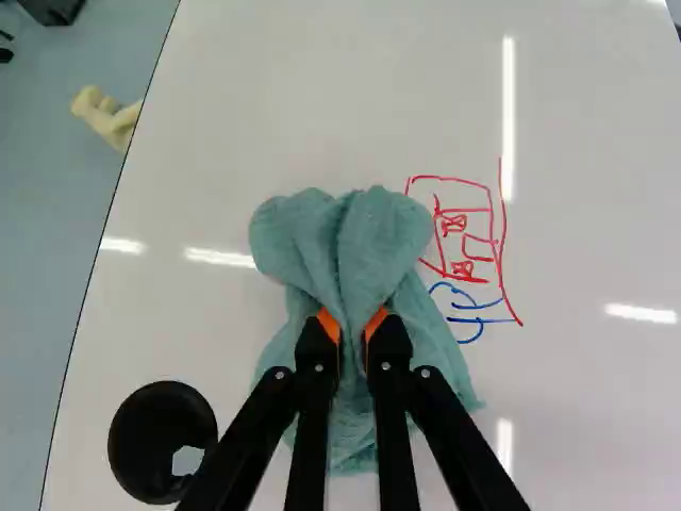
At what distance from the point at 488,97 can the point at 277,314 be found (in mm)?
299

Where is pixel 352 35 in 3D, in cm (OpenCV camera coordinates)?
(0.3, -25.2, 27.4)

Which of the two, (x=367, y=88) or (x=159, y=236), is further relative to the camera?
(x=367, y=88)

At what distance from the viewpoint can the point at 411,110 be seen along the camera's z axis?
0.255 meters

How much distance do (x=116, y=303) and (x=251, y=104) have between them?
0.738 feet

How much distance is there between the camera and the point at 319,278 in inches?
6.72

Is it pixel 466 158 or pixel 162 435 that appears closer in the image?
pixel 162 435

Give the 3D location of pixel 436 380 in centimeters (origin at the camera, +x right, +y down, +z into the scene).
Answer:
(4.1, 5.4, 11.9)

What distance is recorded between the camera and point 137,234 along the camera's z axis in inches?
9.01

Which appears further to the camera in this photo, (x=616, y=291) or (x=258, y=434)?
(x=616, y=291)

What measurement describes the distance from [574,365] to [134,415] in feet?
1.160

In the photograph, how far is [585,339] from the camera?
20.6cm

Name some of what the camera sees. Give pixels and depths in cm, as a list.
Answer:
- green towel [367,240]: 18.1 cm
- blue strokes [479,320]: 21.3 cm
- bench [596,427]: 19.1 cm
- black round fitting [144,441]: 19.1 cm
- red drawing [454,224]: 23.1 cm

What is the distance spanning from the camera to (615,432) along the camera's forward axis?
18.9cm

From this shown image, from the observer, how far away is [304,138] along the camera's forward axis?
0.814 feet

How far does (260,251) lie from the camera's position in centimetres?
20.2

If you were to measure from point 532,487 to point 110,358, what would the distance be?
0.347m

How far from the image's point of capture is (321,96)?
25.8cm
